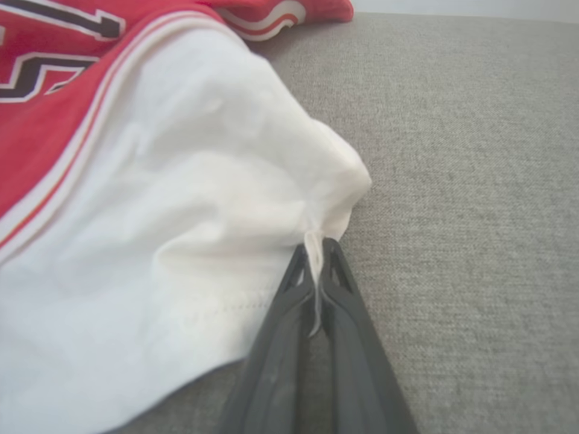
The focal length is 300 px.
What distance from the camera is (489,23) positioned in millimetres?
232

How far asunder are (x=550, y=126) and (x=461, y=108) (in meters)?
0.043

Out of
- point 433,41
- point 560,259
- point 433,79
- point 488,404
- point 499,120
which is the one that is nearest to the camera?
point 488,404

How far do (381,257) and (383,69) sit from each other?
5.13 inches

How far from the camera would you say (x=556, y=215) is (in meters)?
0.096

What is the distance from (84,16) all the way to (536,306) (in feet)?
0.657

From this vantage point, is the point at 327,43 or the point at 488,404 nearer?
the point at 488,404

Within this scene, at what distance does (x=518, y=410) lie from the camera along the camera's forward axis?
2.52 inches

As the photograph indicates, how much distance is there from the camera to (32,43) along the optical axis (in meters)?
0.137

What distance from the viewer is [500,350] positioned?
0.238 ft

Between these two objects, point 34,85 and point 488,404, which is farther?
point 34,85

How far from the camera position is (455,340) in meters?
0.076

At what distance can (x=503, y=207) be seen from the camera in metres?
0.101

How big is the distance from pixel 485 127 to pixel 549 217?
0.181ft

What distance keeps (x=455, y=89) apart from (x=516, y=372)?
0.470 feet

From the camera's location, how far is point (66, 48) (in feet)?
0.467

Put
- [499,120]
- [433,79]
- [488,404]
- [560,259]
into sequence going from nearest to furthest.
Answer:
[488,404], [560,259], [499,120], [433,79]

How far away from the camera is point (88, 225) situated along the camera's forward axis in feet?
0.335

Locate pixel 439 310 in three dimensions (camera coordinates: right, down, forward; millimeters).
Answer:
(45, 28, 82)

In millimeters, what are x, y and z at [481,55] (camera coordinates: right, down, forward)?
(125, -106, 184)

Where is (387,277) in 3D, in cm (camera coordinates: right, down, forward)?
(3.1, 1.9, 9.1)

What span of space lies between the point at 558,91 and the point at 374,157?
0.125m

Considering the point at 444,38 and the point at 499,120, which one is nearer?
the point at 499,120
